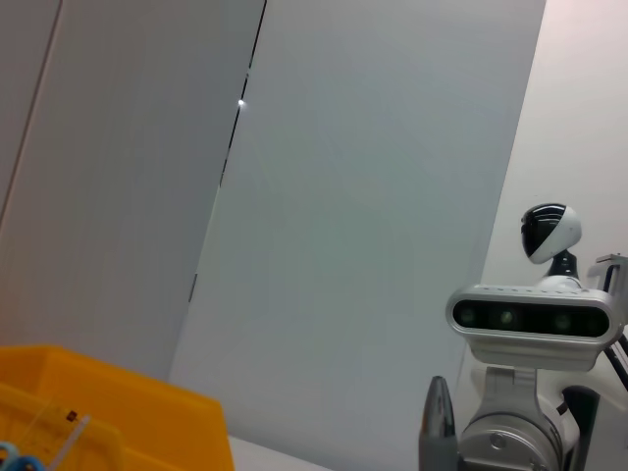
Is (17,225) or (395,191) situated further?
(395,191)

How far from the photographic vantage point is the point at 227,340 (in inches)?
34.36

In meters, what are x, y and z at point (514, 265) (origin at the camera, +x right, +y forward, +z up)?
(0.783, 2.265, -0.104)

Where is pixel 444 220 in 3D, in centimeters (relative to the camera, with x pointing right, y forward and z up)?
(19.0, 82.3, 2.4)

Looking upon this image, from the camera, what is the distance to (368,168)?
2.800 feet

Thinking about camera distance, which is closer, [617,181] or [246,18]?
[246,18]

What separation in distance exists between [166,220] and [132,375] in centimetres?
28.4

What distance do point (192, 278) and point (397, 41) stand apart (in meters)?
0.456

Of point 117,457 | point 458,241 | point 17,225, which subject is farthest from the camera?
point 458,241

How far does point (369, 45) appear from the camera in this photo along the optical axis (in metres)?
0.872

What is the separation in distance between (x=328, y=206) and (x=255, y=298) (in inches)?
6.74

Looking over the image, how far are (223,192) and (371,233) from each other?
0.231 m

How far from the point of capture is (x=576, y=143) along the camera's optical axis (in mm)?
2065

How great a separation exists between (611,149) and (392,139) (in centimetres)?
151.3

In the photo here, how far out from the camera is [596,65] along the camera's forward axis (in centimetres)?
193.2

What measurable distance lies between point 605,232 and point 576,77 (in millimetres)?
532

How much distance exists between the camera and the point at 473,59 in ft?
2.752

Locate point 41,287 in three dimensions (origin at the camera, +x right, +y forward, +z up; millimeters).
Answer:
(-254, 577, -48)

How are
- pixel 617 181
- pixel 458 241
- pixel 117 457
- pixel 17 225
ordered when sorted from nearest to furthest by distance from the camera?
1. pixel 117 457
2. pixel 17 225
3. pixel 458 241
4. pixel 617 181

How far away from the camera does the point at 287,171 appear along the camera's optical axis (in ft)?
2.884

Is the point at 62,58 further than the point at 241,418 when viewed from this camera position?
No

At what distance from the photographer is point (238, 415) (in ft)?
2.816

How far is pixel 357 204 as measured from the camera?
2.794 ft
